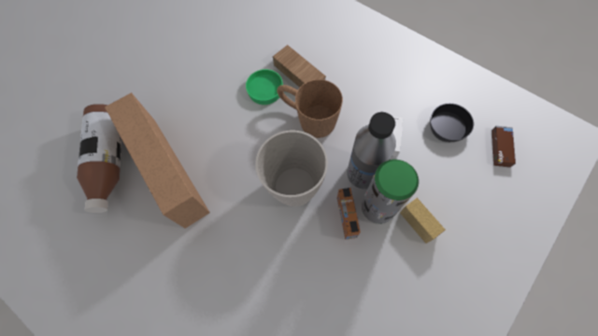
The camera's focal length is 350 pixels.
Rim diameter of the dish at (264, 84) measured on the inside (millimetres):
62
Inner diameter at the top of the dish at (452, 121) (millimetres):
67
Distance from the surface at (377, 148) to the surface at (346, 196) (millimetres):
101
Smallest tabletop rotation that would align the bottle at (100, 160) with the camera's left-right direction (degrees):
82
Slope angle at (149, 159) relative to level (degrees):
0
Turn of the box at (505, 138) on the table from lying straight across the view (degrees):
82
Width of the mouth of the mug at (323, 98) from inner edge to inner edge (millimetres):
71
